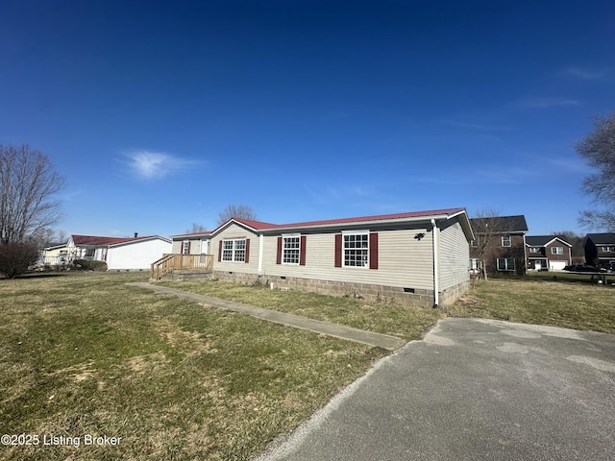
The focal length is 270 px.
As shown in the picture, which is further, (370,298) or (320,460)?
(370,298)

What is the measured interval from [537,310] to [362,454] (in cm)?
1129

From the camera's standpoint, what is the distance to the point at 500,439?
2.99 m

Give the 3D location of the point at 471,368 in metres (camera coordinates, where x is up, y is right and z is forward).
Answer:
(-2.54, 3.01, 5.00)

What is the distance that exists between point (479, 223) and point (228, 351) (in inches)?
1337

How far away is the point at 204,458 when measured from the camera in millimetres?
2605

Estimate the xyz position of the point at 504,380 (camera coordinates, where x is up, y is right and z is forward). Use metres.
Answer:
(-2.48, 3.24, 4.48)

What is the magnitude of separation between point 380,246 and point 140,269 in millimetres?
33067

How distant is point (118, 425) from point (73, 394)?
129 cm

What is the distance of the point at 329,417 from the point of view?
132 inches

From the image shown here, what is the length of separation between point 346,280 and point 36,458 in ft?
36.2

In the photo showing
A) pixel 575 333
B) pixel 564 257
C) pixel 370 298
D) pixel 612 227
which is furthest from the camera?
pixel 564 257

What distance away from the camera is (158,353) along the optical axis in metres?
5.39

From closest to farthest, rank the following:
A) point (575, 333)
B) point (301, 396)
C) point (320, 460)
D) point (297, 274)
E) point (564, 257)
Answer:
point (320, 460)
point (301, 396)
point (575, 333)
point (297, 274)
point (564, 257)

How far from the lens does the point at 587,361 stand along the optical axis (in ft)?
17.7

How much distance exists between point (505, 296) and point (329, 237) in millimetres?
9479

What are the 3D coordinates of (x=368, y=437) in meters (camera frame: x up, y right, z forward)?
(-2.27, 0.67, 2.99)

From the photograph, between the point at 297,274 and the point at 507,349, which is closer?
the point at 507,349

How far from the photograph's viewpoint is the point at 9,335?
20.8 feet

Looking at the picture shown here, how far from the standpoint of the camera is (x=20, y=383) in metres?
4.03

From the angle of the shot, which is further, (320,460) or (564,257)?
(564,257)

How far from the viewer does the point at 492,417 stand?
3.41m

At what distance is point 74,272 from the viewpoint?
27.9 meters
